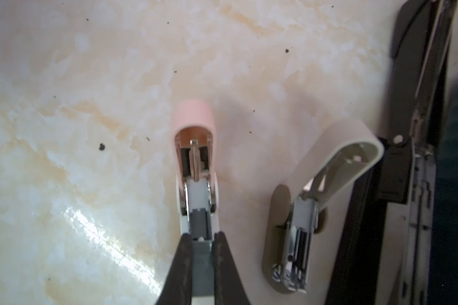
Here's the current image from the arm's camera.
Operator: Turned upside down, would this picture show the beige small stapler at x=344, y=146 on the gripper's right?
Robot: no
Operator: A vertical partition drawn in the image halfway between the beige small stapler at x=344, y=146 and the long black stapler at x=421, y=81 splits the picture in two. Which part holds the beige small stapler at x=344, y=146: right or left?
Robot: left
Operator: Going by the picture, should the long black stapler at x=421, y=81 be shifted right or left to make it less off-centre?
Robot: left
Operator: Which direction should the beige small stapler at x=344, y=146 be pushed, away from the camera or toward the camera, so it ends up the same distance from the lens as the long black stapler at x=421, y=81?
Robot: away from the camera
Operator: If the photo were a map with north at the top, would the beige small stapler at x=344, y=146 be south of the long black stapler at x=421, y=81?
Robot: yes
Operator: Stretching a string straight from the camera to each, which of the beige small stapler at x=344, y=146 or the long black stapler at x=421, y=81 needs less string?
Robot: the beige small stapler
